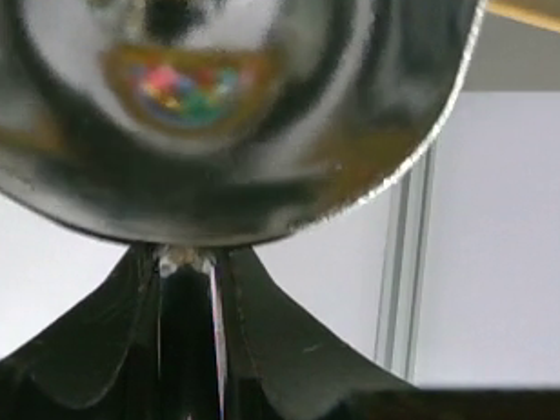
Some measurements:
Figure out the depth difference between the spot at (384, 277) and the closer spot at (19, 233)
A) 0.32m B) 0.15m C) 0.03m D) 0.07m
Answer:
A) 0.32m
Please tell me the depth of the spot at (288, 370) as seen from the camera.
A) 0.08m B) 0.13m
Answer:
A) 0.08m
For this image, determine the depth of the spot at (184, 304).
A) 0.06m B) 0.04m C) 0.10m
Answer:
C) 0.10m
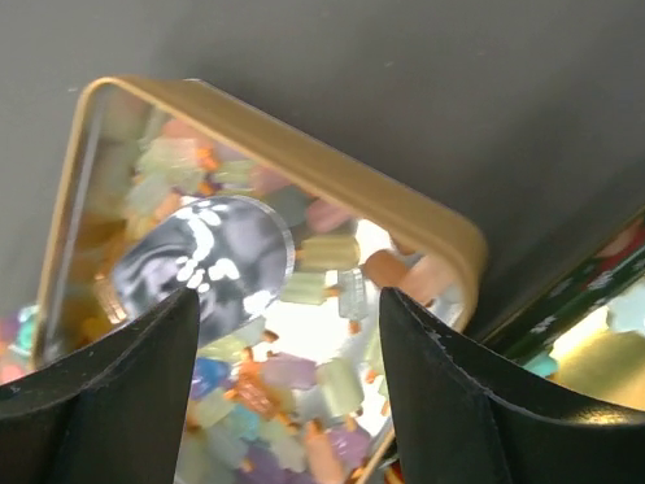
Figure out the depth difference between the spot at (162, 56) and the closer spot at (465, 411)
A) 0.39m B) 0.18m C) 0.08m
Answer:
B) 0.18m
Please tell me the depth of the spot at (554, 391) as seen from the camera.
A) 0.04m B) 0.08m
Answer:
B) 0.08m
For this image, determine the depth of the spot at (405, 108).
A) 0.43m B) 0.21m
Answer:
B) 0.21m
